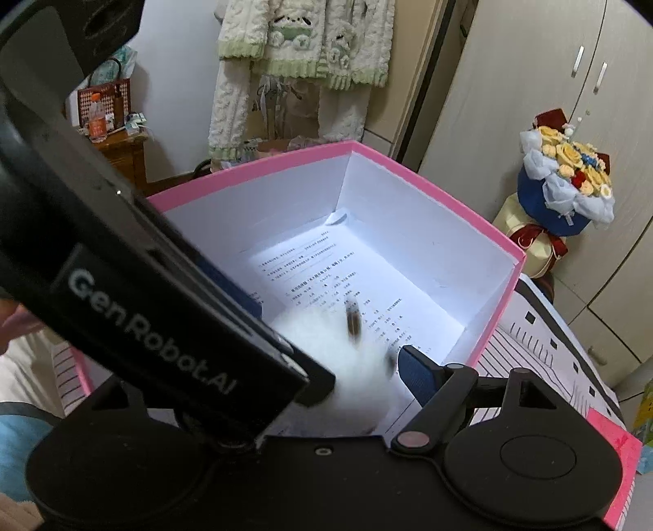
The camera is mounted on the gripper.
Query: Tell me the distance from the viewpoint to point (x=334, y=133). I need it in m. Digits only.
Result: 1.055
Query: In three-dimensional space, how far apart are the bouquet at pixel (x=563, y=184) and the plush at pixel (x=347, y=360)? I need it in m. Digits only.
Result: 0.528
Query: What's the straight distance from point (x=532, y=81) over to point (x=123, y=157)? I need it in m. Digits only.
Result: 1.269
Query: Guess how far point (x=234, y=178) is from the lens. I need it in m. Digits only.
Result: 0.220
